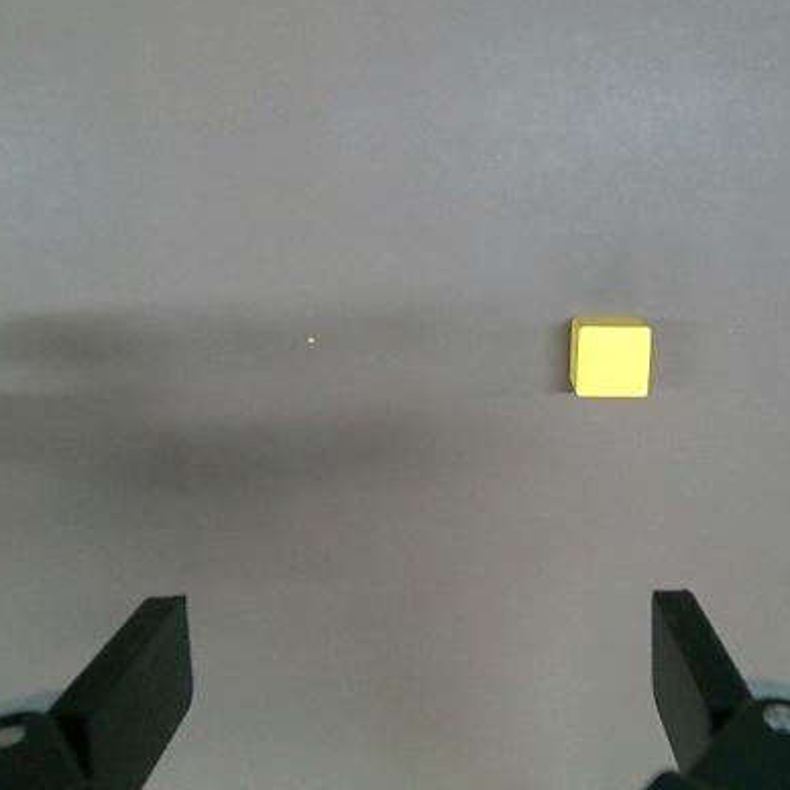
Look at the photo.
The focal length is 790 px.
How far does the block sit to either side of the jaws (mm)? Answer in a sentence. Lining my fingers up with the block takes a sideways move of 110 millimetres right.
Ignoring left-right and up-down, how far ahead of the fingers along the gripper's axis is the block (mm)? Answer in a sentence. Looking down the gripper's axis, the fingertips are behind the block by 385 millimetres.
